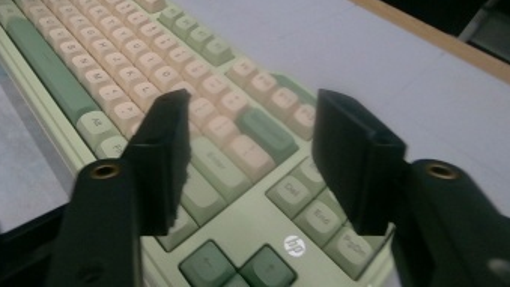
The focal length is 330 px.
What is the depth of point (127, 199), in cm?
6.1
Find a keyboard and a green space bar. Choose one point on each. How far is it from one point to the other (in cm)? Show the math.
Keyboard: pixel (100, 45), depth ≈ 23.5 cm
Green space bar: pixel (75, 102), depth ≈ 19.5 cm
Gap in the image plane ≈ 4.2 cm
Depth gap = 23.5 − 19.5 = 4.0 cm
Total distance = √(gap in the image plane² + depth gap²) = √(4.2² + 4.0²) = 5.8 cm
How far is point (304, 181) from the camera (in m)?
0.176
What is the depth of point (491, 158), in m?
0.257
